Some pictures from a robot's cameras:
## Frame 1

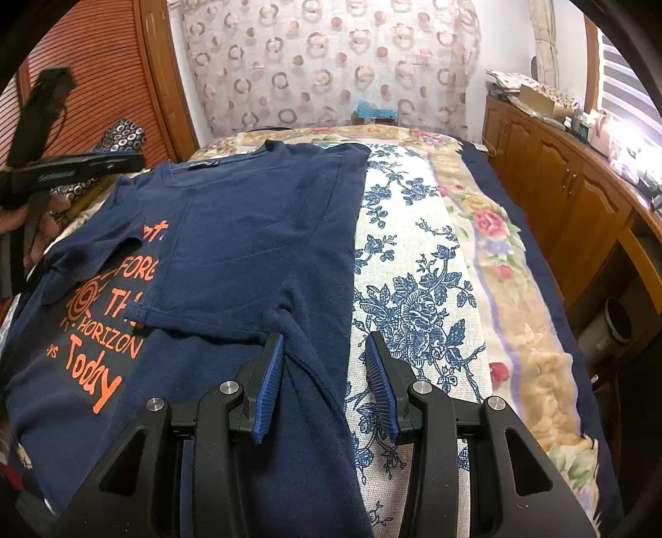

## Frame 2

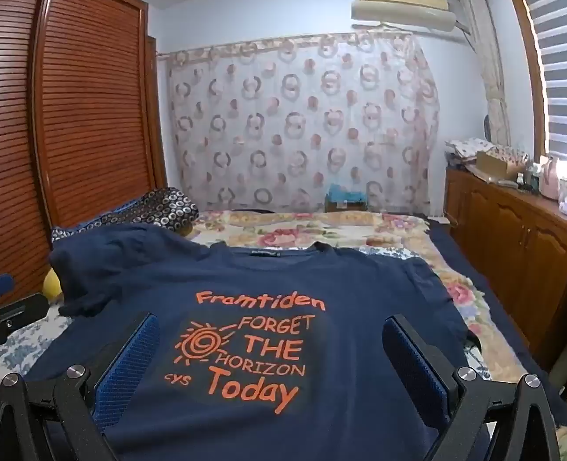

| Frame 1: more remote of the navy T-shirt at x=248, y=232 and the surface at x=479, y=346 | the navy T-shirt at x=248, y=232 |
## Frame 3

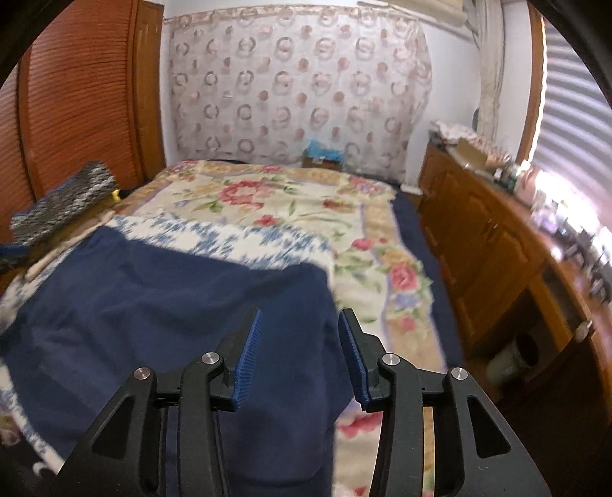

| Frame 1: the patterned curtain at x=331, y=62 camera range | 141.0 cm |
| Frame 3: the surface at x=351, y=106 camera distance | 163.9 cm |
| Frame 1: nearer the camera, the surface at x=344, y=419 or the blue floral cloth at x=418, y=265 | the surface at x=344, y=419 |
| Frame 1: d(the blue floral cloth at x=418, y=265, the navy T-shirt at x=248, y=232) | 12.9 cm |
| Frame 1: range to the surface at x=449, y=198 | 68.6 cm |
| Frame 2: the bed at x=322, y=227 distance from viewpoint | 141.9 cm |
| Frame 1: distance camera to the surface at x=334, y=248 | 16.7 cm |
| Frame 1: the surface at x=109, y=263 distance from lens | 19.8 cm |
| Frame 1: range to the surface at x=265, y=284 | 15.3 cm |
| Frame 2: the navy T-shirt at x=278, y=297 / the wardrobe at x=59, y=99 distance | 108.1 cm |
